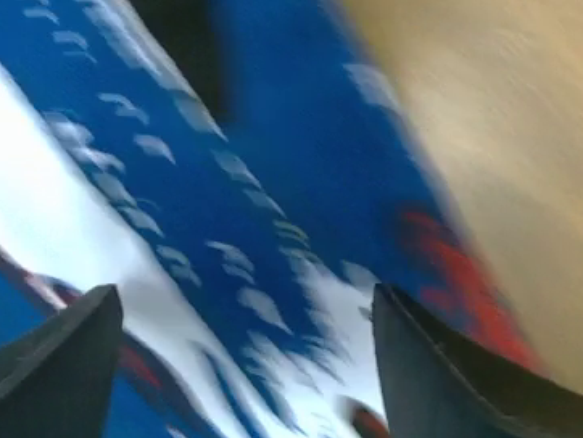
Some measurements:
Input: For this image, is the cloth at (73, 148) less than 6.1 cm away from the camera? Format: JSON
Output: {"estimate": false}
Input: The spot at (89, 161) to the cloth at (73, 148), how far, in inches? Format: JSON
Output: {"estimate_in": 0.2}
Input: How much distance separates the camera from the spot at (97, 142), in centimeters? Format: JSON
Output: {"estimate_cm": 14.7}
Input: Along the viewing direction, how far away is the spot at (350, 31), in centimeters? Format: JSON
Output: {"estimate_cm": 13.8}
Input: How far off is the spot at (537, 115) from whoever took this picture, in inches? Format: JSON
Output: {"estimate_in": 5.8}
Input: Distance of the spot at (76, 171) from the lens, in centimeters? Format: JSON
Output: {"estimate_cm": 15.0}
